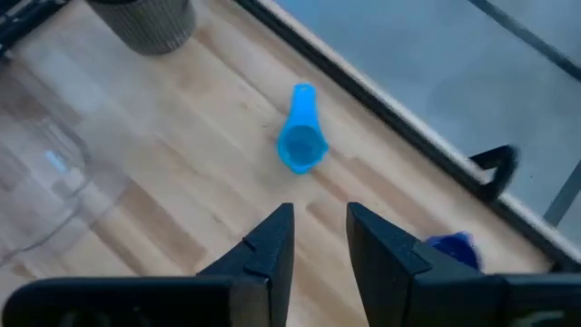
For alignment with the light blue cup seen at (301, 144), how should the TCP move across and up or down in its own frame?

The gripper should go 0.3 cm to the left and 6.9 cm down.

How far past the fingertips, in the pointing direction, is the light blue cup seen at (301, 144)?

Estimated 31.6 cm.

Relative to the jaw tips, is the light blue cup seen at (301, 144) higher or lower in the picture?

In the picture, the light blue cup seen at (301, 144) appears higher than the jaw tips.

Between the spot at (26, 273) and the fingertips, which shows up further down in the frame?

The spot at (26, 273) is further down in the frame.

